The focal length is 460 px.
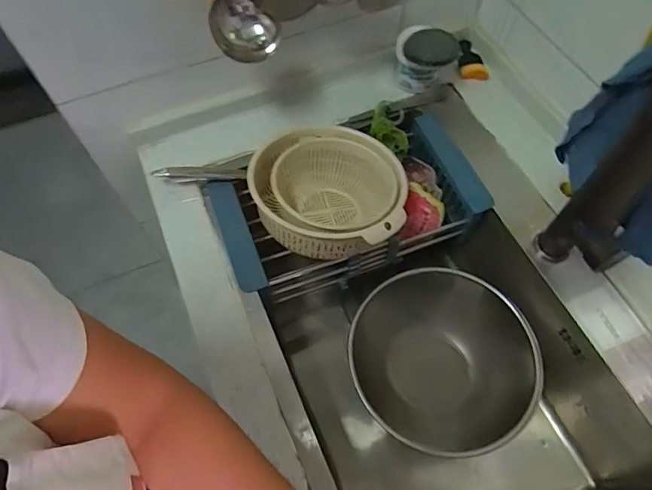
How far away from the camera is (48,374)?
23.0 cm

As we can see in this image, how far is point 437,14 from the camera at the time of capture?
76.1cm

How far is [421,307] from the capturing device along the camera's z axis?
0.712 meters

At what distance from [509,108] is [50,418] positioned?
78.3 centimetres

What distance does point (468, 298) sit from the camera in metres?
0.694

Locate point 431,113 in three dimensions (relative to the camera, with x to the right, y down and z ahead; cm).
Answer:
(17.3, -21.5, 75.1)

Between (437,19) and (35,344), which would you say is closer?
(35,344)

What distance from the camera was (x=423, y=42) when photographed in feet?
2.110

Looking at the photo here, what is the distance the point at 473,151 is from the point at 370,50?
0.786 feet

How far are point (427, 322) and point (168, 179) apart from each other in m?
0.444

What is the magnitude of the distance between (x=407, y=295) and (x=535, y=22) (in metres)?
0.463

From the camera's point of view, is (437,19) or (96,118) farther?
(437,19)

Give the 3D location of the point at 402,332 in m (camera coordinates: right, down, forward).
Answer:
(0.122, 0.140, 0.728)

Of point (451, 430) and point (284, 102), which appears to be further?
point (284, 102)

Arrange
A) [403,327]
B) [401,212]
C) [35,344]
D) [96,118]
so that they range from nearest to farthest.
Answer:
[35,344] → [401,212] → [96,118] → [403,327]

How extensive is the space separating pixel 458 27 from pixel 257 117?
1.287ft

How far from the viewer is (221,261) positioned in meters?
0.618

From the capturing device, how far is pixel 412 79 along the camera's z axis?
28.80 inches

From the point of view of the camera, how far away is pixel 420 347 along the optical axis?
729 mm

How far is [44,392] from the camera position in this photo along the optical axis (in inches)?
9.08

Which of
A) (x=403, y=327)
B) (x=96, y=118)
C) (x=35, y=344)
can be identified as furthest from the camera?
(x=403, y=327)

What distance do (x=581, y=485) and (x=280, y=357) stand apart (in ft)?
1.546

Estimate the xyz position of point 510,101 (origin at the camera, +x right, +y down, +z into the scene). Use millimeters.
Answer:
(316, -245, 783)
